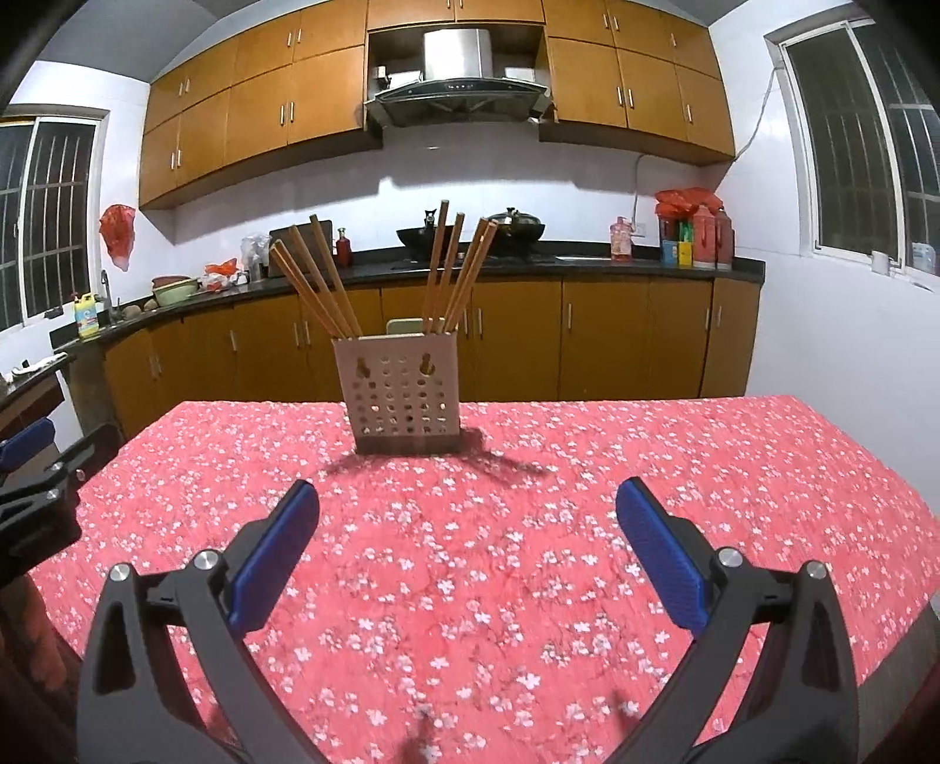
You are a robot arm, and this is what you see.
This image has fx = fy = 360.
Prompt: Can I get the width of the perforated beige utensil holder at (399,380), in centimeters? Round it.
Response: about 13 cm

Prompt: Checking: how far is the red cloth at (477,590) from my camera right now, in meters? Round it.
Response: about 0.24 m

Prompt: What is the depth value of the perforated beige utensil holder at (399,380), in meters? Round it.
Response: about 0.38 m

